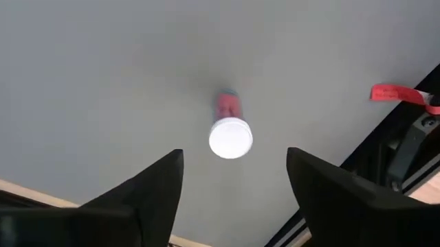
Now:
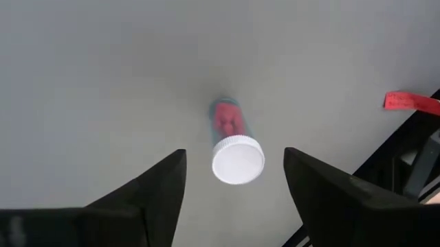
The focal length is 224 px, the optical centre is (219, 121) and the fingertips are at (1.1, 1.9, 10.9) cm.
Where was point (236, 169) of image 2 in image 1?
[230, 145]
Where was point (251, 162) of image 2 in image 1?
[242, 139]
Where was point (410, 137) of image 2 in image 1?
[396, 126]
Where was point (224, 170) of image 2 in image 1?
[219, 146]
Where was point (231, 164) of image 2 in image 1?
[225, 141]
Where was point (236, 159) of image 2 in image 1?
[229, 136]
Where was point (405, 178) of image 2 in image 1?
[389, 161]
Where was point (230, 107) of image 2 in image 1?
[230, 97]
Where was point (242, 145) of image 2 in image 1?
[234, 125]
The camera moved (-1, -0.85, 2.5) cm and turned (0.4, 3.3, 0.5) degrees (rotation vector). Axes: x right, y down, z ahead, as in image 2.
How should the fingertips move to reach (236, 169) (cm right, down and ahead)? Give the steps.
Match in image 1: (230, 145)
Lens distortion: small
Corrected for the turn = (230, 145) rotated by (-0.4, -3.3, -0.5) degrees = (217, 147)
Shift in y = 147 − 169 = -22 px
Pixels from centre = 147 − 121 = 26 px
Depth = (focal length × move down − pixels from centre × move ahead) ÷ shift = (224 × (-0.85) − 26 × 2.5) ÷ (-22) = (-190.4 − 65) ÷ (-22) = -255.4 ÷ (-22) = 11.6 cm
Right of the camera = (x − centre x) × depth ÷ focal length = (236 − 219) × 11.6 ÷ 224 = 0.9 cm
Down from the camera = (y − centre y) × depth ÷ focal length = (169 − 121) × 11.6 ÷ 224 = 2.5 cm
Offset = (right, down, depth) − fingertips = (0.9, 2.5, 11.6) − (1.1, 1.9, 10.9) = (-0.2, 0.6, 0.7) cm
Is that point where the fingertips would close? yes
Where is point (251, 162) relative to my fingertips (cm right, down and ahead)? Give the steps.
Match in image 1: (242, 139)
Lens distortion: small
Corrected for the turn = (242, 139) rotated by (-0.4, -3.3, -0.5) degrees = (229, 140)
Shift in x = 229 − 251 = -22 px
Pixels from centre = 229 − 219 = 10 px
Depth = (focal length × move right − pixels from centre × move ahead) ÷ shift = (224 × (-1) − 10 × 2.5) ÷ (-22) = (-224 − 25) ÷ (-22) = -249 ÷ (-22) = 11.3 cm
Right of the camera = (x − centre x) × depth ÷ focal length = (251 − 219) × 11.3 ÷ 224 = 1.6 cm
Down from the camera = (y − centre y) × depth ÷ focal length = (162 − 121) × 11.3 ÷ 224 = 2.1 cm
Offset = (right, down, depth) − fingertips = (1.6, 2.1, 11.3) − (1.1, 1.9, 10.9) = (0.5, 0.2, 0.4) cm
Is that point where the fingertips would close? yes
